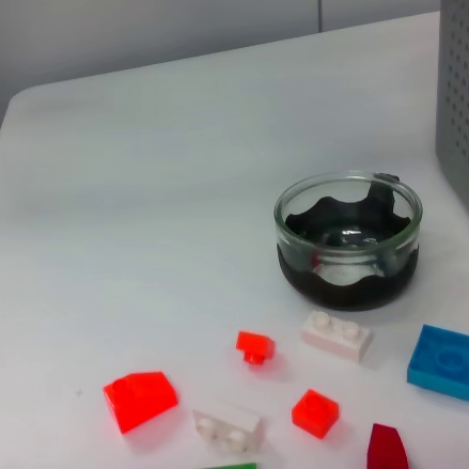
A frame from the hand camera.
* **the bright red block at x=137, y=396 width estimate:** 3.2 cm.
